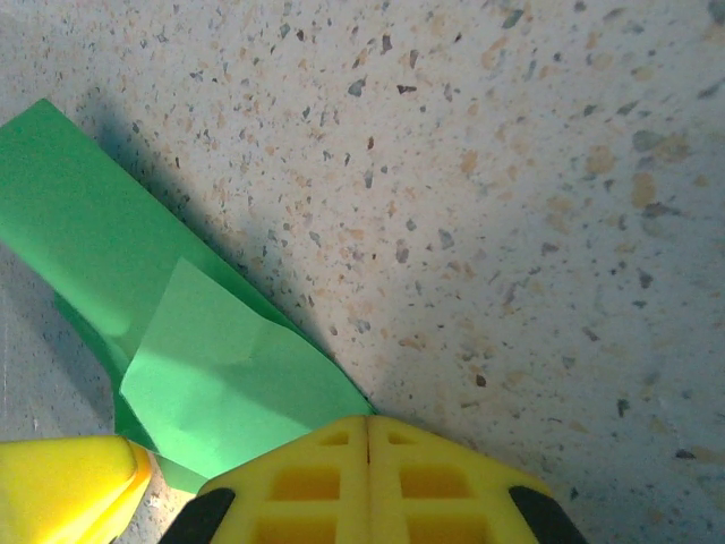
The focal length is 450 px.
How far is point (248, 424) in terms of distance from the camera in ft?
0.347

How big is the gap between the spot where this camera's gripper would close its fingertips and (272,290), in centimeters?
4.4

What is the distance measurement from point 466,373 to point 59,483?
0.393 feet

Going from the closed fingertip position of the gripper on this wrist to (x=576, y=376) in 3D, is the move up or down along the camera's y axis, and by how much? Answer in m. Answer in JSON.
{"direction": "up", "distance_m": 0.019}

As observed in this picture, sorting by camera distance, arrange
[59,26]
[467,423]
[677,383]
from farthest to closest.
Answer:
1. [59,26]
2. [467,423]
3. [677,383]

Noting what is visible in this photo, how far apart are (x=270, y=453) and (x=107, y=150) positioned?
0.144m

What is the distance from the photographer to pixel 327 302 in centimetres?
10.0

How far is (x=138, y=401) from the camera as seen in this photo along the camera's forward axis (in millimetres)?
113

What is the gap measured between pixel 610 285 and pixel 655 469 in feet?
0.088

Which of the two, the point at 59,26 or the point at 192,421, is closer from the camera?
the point at 192,421

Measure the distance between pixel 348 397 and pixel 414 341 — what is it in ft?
0.071

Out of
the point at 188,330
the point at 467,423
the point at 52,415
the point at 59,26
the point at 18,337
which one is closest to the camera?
the point at 467,423

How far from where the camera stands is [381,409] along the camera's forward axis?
0.306 feet

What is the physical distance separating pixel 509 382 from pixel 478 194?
1.27 inches

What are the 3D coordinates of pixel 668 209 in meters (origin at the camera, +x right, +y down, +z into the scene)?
(0.040, -0.009, 0.058)

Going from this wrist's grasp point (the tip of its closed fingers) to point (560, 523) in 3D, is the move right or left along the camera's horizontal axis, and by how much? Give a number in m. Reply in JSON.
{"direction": "right", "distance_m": 0.023}

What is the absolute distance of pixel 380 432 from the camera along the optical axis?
0.082 meters

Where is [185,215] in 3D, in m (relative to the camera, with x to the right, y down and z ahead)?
(-0.055, -0.018, 0.135)

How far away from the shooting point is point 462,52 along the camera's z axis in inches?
2.91

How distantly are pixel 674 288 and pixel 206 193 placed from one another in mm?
113

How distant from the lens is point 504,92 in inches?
2.77

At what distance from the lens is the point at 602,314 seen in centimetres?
6.5

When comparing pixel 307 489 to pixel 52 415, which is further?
pixel 52 415

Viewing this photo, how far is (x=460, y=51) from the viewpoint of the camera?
7.4 centimetres

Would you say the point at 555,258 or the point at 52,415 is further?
the point at 52,415

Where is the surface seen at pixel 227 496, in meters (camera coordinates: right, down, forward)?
(-0.019, 0.031, 0.062)

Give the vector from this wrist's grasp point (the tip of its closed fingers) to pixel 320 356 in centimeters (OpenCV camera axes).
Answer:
(-1.1, -1.7, 0.8)
